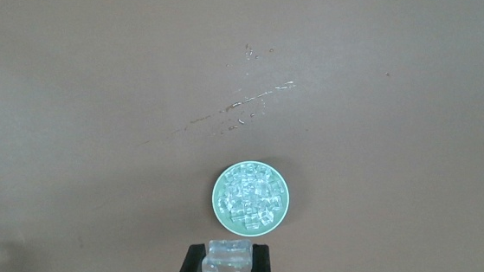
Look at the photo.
### Test: the green bowl located at (249, 209) width greater than 6.3 centimetres? Yes or no?
yes

### Where along the depth axis is the green bowl located at (249, 209), counting from the camera? In centimeters, please.
60.6

